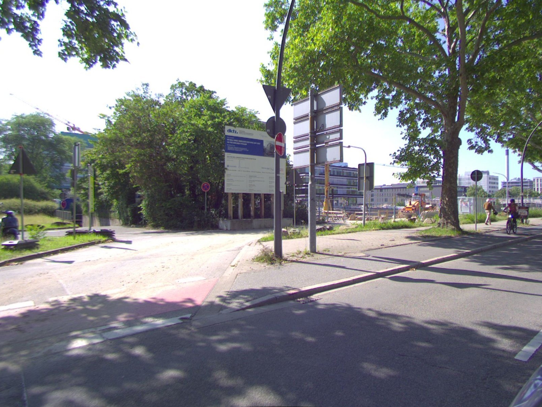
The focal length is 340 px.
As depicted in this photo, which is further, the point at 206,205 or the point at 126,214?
the point at 126,214

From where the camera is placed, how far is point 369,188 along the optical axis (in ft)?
59.8

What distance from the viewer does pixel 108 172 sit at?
3170cm

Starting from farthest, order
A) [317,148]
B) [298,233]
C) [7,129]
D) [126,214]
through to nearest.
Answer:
[7,129] > [126,214] > [298,233] > [317,148]

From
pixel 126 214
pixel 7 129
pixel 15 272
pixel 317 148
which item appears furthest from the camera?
pixel 7 129

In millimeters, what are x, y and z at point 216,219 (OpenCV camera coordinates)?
(-3695, 1046, 23247)

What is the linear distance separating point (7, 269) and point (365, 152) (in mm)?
15848

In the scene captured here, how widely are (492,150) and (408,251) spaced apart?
59.2 ft

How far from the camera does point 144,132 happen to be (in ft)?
74.7

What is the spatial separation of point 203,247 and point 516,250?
10.8 metres

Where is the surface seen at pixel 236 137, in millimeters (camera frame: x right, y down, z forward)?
(-2271, -4250, 22609)

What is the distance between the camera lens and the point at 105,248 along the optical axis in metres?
11.0

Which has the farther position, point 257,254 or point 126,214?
point 126,214

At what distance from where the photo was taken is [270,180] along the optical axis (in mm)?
24093

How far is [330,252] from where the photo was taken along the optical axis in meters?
9.84

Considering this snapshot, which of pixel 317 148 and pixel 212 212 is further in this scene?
pixel 212 212

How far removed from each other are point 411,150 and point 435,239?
158 inches

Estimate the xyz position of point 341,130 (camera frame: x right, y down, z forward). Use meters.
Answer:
(1.95, -1.92, 9.13)

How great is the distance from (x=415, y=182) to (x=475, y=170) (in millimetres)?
3558

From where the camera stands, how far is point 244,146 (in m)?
22.9

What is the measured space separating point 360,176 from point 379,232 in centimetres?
395

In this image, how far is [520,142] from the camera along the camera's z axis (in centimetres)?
3516

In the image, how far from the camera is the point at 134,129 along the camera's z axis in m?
22.3
